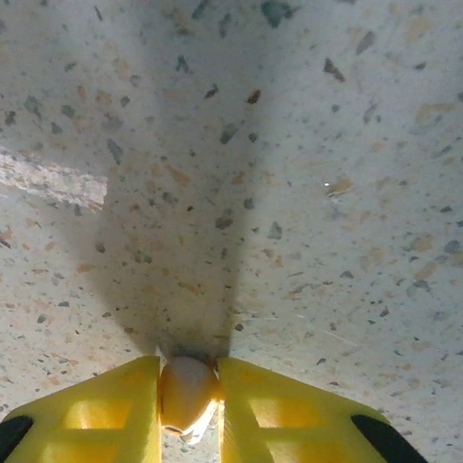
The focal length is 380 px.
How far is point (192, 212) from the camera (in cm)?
7.1
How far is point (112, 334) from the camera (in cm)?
9.0
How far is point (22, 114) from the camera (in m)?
0.064
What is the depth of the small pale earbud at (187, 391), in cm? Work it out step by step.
Actual size ≈ 1.7 cm
Edge pixels: (168, 431), (202, 361)
Apparent size = √((202 - 168)² + (431 - 361)²) = 78 px
Distance from the camera = focal length · actual size / apparent size = 380 · 1.7 / 78 = 8.3 cm
